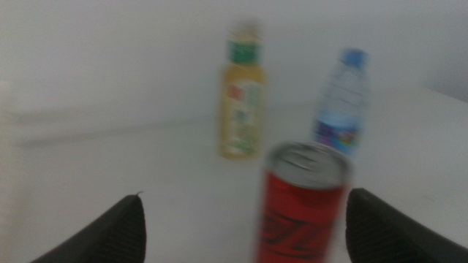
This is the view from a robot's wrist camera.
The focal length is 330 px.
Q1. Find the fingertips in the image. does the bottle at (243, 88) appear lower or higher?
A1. higher

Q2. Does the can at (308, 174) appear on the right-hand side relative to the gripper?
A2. yes

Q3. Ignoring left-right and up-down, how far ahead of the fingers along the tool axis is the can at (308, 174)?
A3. 77 mm

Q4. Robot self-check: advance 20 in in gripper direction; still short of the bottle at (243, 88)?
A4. no

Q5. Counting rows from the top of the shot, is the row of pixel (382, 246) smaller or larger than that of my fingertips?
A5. larger

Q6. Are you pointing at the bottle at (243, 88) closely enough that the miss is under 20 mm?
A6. no

